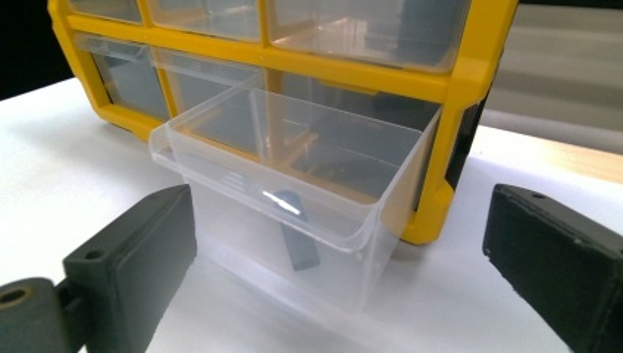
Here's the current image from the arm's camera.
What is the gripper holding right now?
It isn't holding anything.
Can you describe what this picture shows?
A dark gripper's open jaws are in front of a yellow-framed storage unit with clear plastic drawers, one of them pulled open, on a white surface.
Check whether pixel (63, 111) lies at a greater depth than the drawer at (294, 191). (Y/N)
Y
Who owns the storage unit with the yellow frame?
I can't tell from the photo who owns it.
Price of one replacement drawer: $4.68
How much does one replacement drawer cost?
One replacement drawer costs $4.68.
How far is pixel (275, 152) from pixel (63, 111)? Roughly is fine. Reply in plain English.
Pixel (63, 111) lies at a distance from pixel (275, 152) of about 351 millimeters.
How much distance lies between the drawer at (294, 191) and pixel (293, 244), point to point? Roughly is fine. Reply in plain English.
The distance from the drawer at (294, 191) to pixel (293, 244) is 56 millimeters.
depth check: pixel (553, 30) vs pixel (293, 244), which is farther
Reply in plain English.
Between pixel (553, 30) and pixel (293, 244), the greater distance from the camera belongs to pixel (553, 30).
